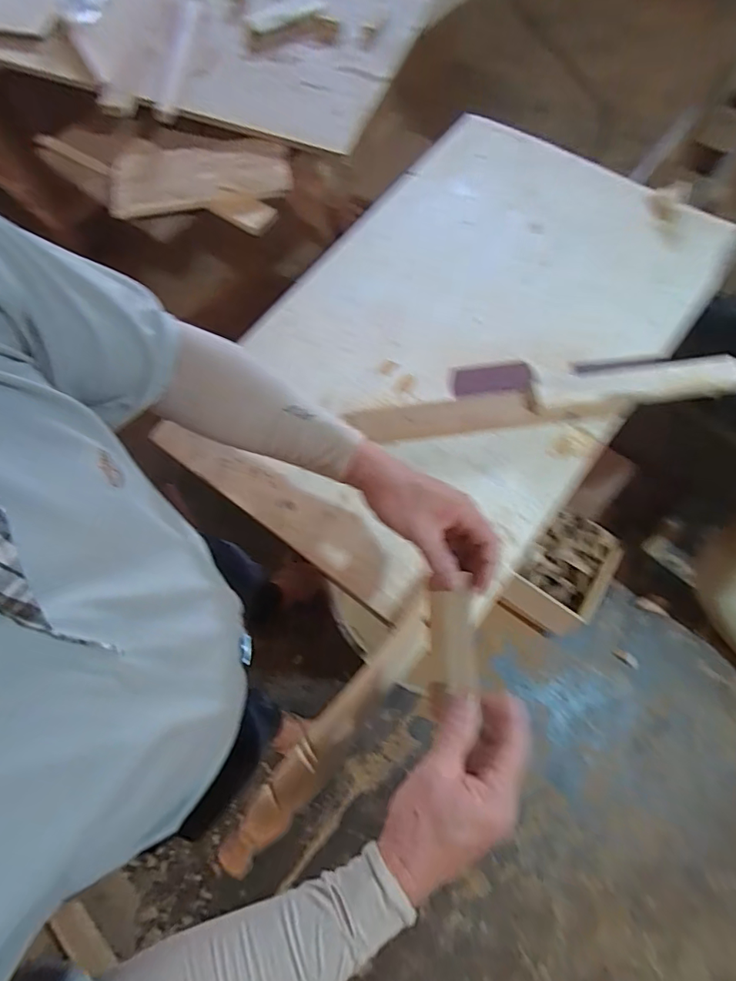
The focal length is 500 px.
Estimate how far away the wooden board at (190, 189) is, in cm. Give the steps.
Opposite edges: (110, 189), (290, 165)
Physical size ≈ 37.3 cm
Size in the image = √((290 - 110)² + (189 - 165)²) = 182 px
Depth = focal length × physical size / size in the image = 500 × 37.3 / 182 = 102.5 cm
